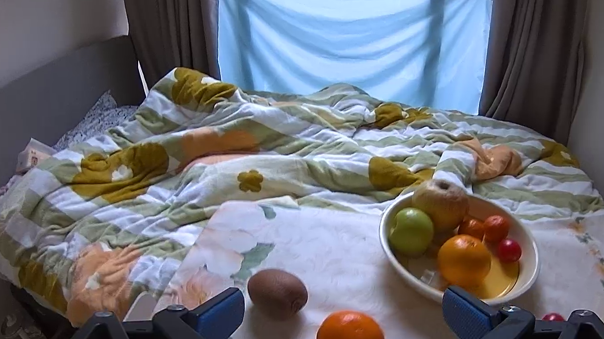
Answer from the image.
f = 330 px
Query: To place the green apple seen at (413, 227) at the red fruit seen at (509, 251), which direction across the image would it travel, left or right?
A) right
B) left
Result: A
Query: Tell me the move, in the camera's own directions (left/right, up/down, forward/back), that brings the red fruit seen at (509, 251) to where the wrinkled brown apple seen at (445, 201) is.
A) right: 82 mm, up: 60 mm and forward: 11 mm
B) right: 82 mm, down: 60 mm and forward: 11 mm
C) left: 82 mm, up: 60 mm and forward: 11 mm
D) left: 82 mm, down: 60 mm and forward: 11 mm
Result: C
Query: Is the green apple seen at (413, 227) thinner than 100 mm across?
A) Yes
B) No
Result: A
